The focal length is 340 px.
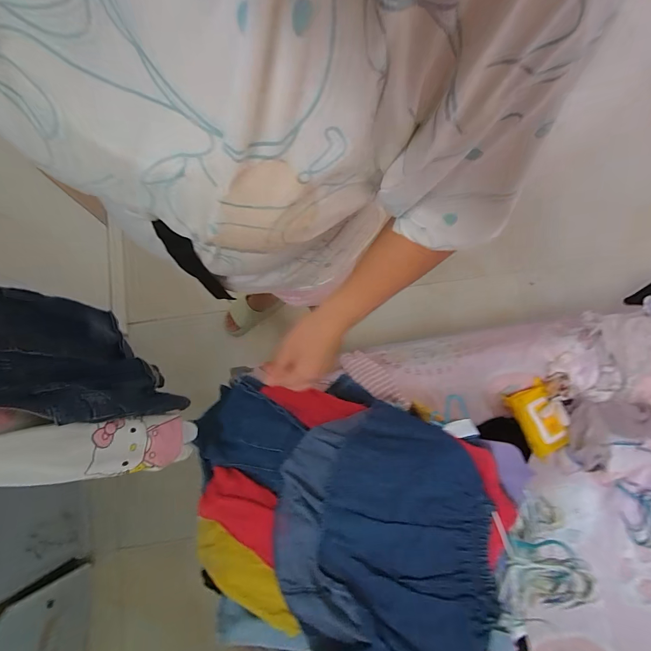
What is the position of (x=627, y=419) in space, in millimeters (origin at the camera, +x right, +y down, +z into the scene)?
(651, 209, 721)

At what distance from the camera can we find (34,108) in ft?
0.702

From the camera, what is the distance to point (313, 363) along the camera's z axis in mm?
401

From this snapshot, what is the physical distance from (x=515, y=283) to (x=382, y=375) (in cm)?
86.4

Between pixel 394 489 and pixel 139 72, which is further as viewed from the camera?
pixel 394 489

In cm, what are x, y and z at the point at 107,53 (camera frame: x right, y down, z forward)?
(-12.1, -15.0, 19.7)

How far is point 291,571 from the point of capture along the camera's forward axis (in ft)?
1.597

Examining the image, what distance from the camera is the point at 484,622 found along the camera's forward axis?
1.384 ft

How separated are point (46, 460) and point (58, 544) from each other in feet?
2.861

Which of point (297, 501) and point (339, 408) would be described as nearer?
point (297, 501)

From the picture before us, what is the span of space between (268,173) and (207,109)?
0.047 metres

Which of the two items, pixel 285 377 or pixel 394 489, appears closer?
pixel 285 377

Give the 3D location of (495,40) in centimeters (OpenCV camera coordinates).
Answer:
(8.1, -13.4, 17.1)

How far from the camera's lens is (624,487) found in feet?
2.505

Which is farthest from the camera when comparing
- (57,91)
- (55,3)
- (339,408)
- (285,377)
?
(339,408)

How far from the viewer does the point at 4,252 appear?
0.824m

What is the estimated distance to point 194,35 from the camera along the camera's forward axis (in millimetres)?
183

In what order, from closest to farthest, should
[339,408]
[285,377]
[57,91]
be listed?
1. [57,91]
2. [285,377]
3. [339,408]

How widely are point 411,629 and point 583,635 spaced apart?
57.7 cm

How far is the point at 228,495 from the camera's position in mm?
563

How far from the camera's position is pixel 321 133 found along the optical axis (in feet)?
0.681

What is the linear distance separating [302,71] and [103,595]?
1.522 metres
